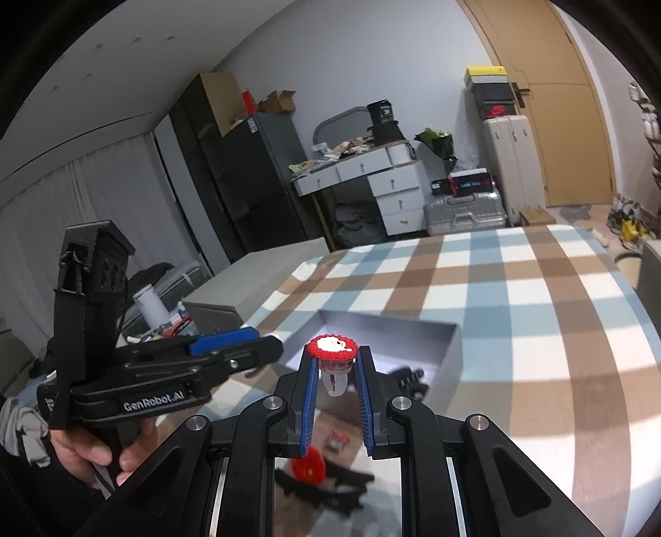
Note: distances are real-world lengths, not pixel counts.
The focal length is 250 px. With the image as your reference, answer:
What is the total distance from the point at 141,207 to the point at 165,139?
937mm

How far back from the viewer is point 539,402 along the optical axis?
0.155 metres

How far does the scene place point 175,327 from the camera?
92.0 cm

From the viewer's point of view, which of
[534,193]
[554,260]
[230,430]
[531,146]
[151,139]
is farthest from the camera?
[151,139]

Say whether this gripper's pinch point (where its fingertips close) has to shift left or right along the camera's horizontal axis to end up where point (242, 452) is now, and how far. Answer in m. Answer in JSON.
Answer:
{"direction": "left", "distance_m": 0.027}

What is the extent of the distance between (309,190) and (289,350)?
5.921 ft

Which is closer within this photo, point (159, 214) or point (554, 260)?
point (554, 260)

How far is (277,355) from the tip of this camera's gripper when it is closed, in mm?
57

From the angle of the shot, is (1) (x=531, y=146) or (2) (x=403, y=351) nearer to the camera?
(2) (x=403, y=351)

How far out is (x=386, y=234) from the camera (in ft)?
6.233

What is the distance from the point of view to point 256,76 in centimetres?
185.3

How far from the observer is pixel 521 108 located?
1.157 m

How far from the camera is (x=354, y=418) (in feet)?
0.703

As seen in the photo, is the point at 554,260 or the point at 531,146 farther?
the point at 531,146

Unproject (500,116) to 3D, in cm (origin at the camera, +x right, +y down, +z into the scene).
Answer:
(99.1, -104.6, 105.4)

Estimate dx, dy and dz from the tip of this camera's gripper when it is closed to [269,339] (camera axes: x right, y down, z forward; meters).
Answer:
(-0.046, -0.002, 0.033)

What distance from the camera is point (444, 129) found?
1563 millimetres

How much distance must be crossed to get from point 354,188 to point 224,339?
2.159 m

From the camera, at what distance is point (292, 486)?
17.3 cm

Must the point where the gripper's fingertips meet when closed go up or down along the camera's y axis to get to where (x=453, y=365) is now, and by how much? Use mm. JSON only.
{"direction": "down", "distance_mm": 31}

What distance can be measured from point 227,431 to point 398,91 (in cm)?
221.7

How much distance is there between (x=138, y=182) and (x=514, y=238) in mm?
3780

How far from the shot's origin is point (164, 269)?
2025mm

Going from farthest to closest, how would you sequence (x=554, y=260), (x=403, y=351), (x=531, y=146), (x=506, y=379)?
(x=531, y=146)
(x=554, y=260)
(x=403, y=351)
(x=506, y=379)

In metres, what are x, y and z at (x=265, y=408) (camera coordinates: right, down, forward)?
(-0.024, 0.039, 0.074)

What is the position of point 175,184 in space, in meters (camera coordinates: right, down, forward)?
(-2.059, -1.301, 2.562)

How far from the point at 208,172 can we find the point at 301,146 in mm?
1052
